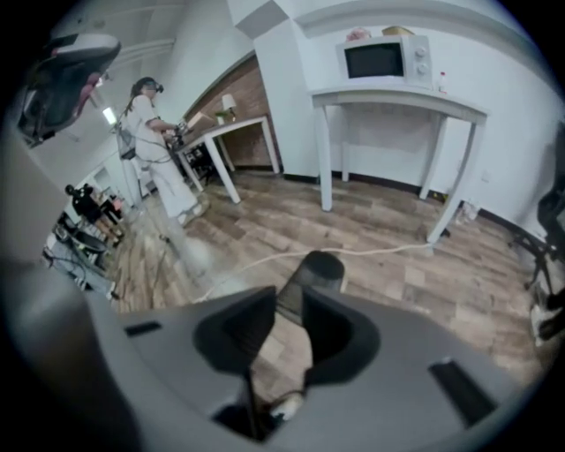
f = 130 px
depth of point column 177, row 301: 0.639 m.
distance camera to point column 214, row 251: 0.912 m.
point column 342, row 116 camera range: 0.888 m.
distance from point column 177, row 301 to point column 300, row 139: 1.590 m.
